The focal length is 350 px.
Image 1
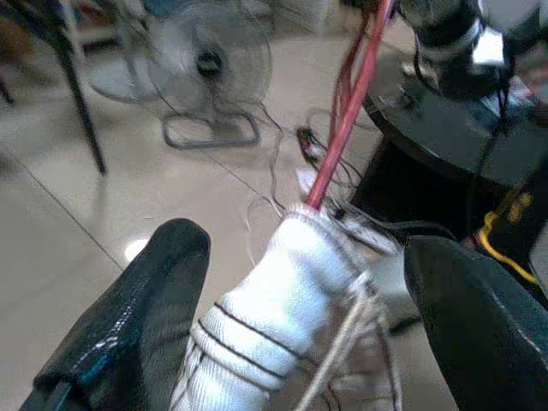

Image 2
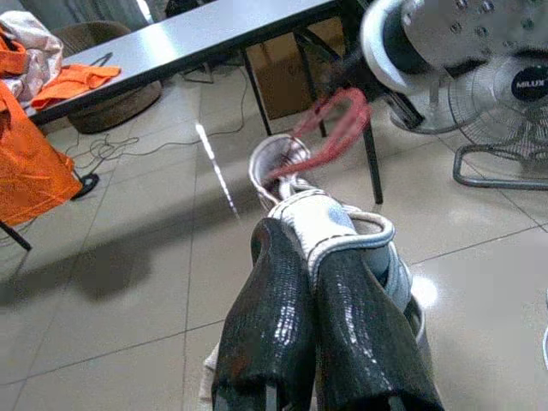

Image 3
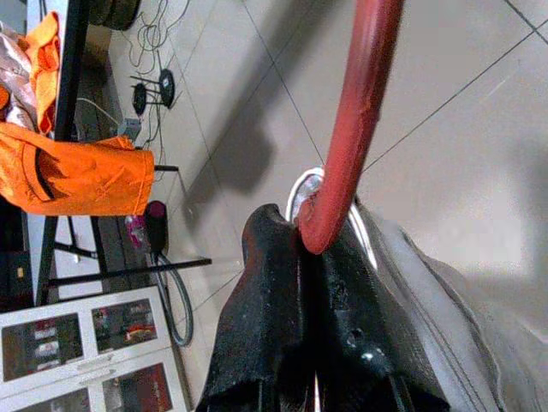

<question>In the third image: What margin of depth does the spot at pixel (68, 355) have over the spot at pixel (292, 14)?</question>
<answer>The range offset of the spot at pixel (68, 355) beyond the spot at pixel (292, 14) is 20.3 in.</answer>
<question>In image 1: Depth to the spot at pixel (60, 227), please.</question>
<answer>Relative to the camera, the spot at pixel (60, 227) sits at a depth of 41.4 in.</answer>
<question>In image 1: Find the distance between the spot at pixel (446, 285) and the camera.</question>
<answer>The spot at pixel (446, 285) lies at roughly 3.3 in from the camera.</answer>
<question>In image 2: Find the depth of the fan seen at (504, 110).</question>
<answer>The camera sees the fan seen at (504, 110) at a depth of 42.2 in.</answer>
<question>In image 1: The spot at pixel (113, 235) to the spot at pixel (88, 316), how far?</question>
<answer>A string stretched from the spot at pixel (113, 235) to the spot at pixel (88, 316) would measure 43.8 in.</answer>
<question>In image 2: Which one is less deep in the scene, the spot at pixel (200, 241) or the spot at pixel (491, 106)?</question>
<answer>Looking at the spot at pixel (200, 241) and the spot at pixel (491, 106), the camera sits closer to the spot at pixel (491, 106).</answer>
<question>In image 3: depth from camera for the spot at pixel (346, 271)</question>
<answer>The distance from the camera to the spot at pixel (346, 271) is 2.5 in.</answer>
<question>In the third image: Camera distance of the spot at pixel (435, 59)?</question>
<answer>The z-distance from the camera to the spot at pixel (435, 59) is 30.8 in.</answer>
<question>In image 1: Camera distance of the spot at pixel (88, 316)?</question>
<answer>The distance from the camera to the spot at pixel (88, 316) is 2.7 in.</answer>
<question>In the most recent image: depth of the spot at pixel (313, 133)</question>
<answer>The range from the camera to the spot at pixel (313, 133) is 41.9 in.</answer>
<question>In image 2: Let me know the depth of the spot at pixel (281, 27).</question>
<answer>The distance from the camera to the spot at pixel (281, 27) is 32.0 in.</answer>
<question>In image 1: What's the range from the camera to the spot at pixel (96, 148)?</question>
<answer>The camera is separated from the spot at pixel (96, 148) by 43.9 in.</answer>
